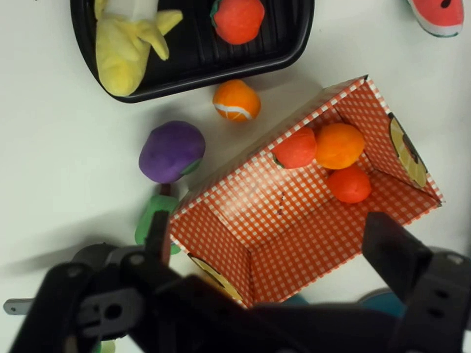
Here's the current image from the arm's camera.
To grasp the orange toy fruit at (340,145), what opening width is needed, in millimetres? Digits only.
55

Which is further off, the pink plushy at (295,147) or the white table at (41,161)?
white table

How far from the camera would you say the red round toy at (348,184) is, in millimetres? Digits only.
438

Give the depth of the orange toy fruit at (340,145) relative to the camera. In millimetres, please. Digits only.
418

